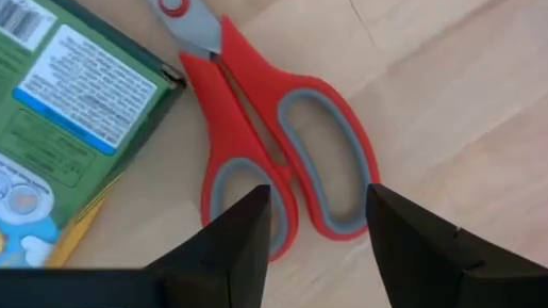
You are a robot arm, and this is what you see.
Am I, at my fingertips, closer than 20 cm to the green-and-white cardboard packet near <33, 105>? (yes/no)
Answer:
yes
